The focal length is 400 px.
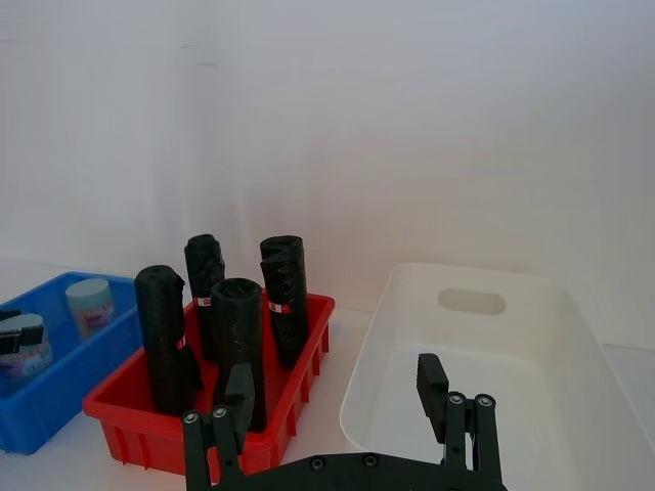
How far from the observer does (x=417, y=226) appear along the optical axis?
1.800 ft

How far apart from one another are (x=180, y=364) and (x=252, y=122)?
33.5 cm

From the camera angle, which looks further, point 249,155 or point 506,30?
point 249,155

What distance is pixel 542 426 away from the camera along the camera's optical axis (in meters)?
0.40

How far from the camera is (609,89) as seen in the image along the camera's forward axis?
0.43 m

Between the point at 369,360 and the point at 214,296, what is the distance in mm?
155

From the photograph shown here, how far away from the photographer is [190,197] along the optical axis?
0.63 m

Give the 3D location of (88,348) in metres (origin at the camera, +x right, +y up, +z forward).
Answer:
(-0.254, -0.110, 0.428)

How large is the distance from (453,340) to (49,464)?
0.45m

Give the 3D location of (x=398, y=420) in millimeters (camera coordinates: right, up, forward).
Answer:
(75, -180, 412)

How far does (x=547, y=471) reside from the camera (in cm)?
35.4

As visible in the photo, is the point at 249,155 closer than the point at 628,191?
No

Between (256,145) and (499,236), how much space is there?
0.35 metres

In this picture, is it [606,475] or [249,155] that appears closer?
[606,475]

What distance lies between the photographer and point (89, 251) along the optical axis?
733mm

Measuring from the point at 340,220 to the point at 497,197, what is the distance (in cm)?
21.0

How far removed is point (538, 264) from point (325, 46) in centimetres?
38.8

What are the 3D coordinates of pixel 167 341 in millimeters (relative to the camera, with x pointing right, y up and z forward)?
(-150, -90, 379)

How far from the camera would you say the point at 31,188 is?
0.71m

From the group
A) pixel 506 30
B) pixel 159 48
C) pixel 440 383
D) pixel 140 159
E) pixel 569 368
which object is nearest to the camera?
pixel 440 383

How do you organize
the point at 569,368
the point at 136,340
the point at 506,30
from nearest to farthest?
the point at 569,368, the point at 506,30, the point at 136,340

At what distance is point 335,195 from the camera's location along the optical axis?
56.5 centimetres

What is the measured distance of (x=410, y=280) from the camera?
502mm
